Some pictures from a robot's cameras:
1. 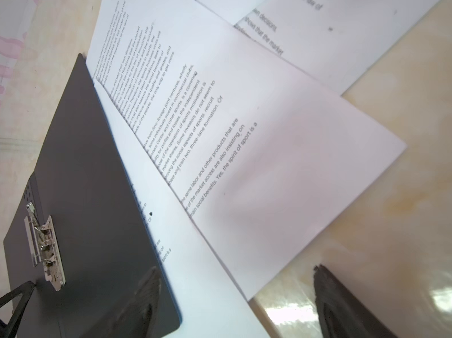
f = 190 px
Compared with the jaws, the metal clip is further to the left in the image.
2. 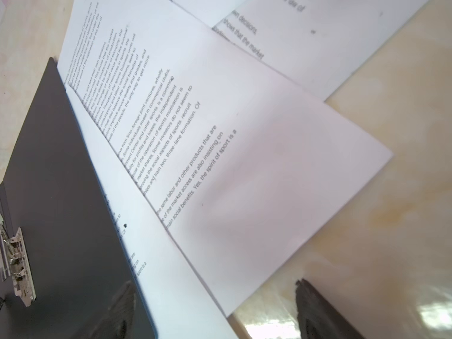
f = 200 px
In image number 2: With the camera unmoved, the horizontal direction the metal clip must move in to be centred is right.
